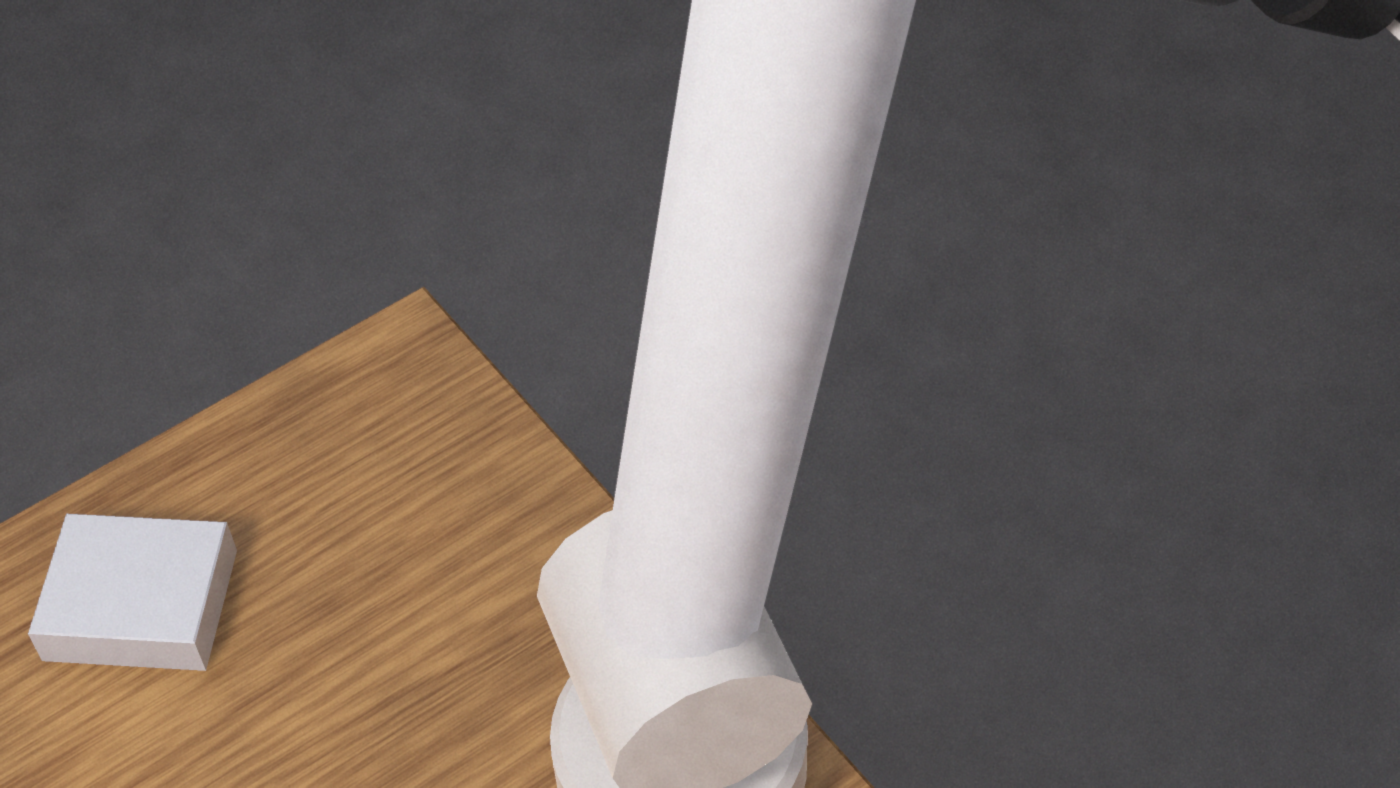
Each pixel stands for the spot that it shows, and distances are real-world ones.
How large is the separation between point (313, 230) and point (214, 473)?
105.2 centimetres

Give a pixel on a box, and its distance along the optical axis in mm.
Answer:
(134, 592), 933 mm

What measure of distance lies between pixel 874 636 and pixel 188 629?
2.938ft

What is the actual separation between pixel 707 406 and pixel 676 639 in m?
0.122

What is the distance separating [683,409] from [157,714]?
1.148 ft

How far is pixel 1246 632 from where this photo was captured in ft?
5.677

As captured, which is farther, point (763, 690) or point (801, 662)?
point (801, 662)

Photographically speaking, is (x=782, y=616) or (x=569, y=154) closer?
(x=782, y=616)

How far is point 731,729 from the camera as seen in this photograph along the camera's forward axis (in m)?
0.800

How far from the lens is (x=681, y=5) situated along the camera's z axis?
7.205 feet

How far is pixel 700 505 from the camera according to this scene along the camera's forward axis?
715mm

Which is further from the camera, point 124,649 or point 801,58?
point 124,649

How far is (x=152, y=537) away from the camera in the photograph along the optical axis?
950 mm

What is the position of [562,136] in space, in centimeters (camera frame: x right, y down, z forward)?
(-13.0, -24.4, 209.0)

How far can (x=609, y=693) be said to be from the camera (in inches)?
31.10

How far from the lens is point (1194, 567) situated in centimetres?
176.9

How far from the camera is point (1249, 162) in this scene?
2.039 meters

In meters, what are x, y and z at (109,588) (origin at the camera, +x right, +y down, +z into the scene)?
(-0.250, 0.082, 0.935)
